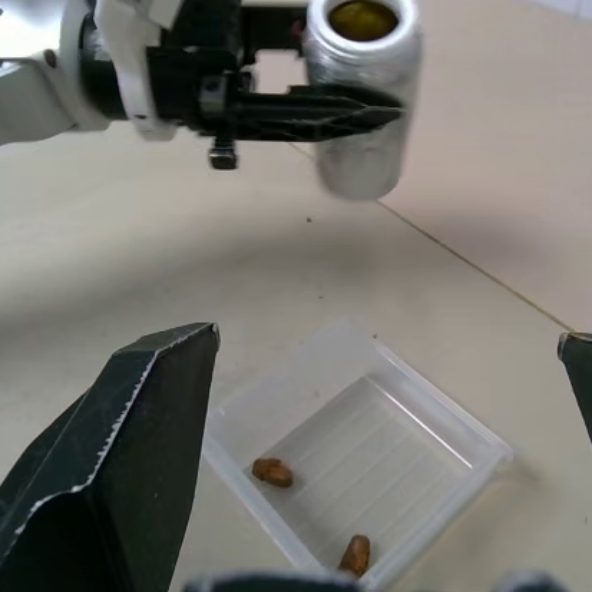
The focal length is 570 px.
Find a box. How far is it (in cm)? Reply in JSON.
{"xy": [361, 457], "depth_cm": 26.4}
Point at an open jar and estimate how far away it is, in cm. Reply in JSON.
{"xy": [361, 78], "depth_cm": 22.8}
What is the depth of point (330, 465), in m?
0.262
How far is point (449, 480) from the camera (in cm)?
25.3
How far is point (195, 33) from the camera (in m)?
0.223
